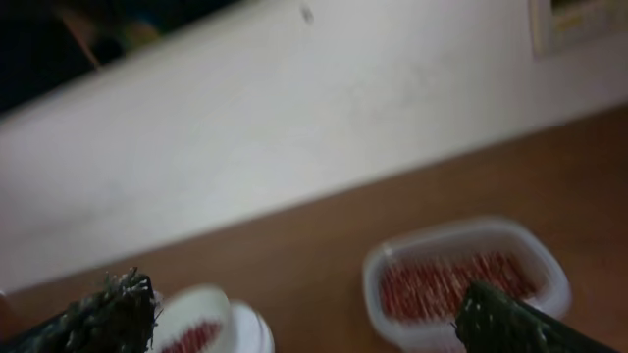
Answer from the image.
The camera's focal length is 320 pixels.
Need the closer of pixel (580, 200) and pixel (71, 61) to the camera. pixel (580, 200)
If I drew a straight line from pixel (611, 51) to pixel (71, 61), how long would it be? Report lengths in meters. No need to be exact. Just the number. 0.99
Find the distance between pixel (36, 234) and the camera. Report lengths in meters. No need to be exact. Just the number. 0.80
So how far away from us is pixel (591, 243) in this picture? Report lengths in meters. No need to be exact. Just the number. 0.35
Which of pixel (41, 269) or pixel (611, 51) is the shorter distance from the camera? pixel (611, 51)
